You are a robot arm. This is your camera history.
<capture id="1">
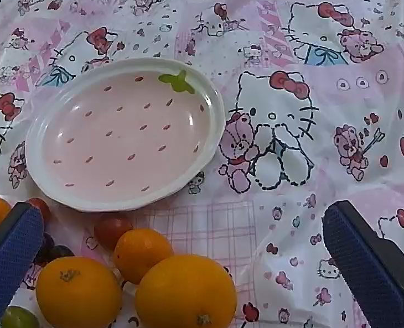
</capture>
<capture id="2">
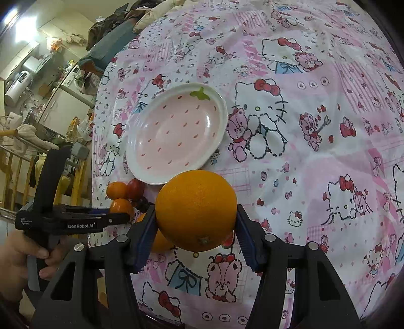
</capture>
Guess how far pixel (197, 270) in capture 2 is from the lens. It's roughly 6.5 inches from the lens.
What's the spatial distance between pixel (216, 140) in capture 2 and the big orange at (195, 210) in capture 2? Roughly 5.3 inches.
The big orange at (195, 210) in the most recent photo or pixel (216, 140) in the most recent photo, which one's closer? The closer one is the big orange at (195, 210) in the most recent photo.
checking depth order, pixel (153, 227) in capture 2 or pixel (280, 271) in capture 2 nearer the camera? Pixel (280, 271) in capture 2, I think.
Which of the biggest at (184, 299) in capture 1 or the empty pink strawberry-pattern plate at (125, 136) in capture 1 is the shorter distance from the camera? the biggest
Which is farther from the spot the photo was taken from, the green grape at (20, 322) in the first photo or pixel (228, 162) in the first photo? Pixel (228, 162) in the first photo.
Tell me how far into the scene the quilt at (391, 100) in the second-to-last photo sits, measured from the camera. That's 11.8 inches.
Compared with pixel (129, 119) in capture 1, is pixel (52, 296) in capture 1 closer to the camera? Yes
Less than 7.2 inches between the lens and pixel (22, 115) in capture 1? No
